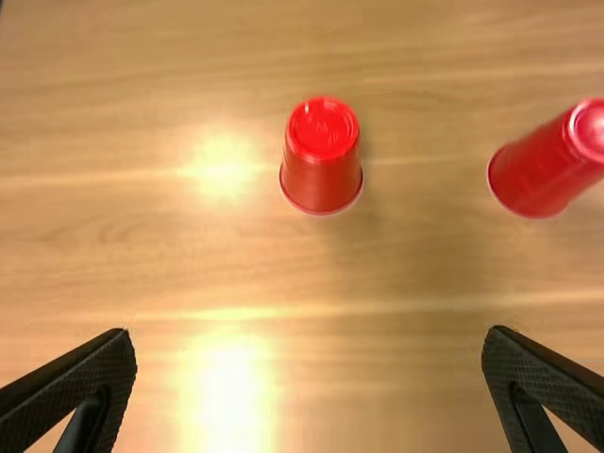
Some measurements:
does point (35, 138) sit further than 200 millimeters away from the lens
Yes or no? Yes.
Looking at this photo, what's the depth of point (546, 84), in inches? 17.5 inches, roughly.
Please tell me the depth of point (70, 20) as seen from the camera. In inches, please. 19.0 inches or so.
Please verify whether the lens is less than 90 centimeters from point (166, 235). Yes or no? Yes.
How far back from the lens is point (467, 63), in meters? Depth: 0.454 meters.
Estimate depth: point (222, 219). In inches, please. Approximately 16.3 inches.
